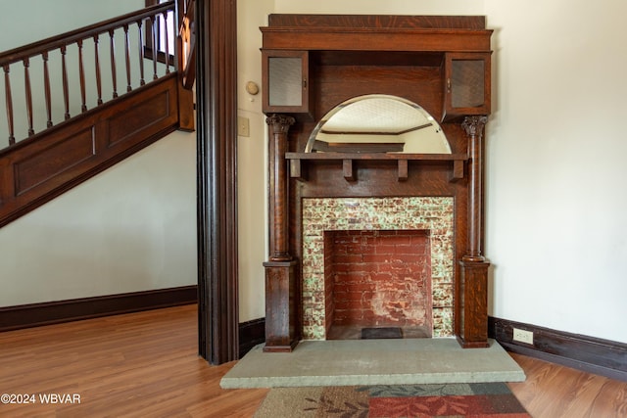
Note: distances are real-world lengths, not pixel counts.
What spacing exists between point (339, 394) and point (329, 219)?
41.2 inches

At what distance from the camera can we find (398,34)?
1.82 m

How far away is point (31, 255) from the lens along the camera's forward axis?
2.40 m

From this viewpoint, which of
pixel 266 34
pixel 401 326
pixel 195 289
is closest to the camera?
pixel 266 34

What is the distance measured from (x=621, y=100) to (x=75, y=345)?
392 centimetres

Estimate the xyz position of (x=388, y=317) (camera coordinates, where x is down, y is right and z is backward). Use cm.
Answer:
(86, 60, -222)

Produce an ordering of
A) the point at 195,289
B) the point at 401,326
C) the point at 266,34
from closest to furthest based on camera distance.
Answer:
1. the point at 266,34
2. the point at 401,326
3. the point at 195,289

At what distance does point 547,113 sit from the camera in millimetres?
1820

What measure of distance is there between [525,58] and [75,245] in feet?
12.8

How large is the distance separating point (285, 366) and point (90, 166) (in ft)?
8.17

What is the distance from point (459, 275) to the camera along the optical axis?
1.94 metres

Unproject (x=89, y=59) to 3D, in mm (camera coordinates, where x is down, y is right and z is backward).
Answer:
(-1702, -2542, -3170)

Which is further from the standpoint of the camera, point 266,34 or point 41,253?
point 41,253

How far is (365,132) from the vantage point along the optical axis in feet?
6.35

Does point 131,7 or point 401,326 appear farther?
point 131,7

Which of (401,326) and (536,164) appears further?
(401,326)

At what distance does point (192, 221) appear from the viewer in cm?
314

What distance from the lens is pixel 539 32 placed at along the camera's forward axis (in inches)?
72.8

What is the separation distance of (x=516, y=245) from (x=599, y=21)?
4.71ft

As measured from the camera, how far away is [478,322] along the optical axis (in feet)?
6.09

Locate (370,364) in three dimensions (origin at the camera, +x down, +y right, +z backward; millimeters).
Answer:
(928, 341, -1662)

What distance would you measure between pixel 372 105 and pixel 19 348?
306 cm

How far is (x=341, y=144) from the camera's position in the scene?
1931 mm
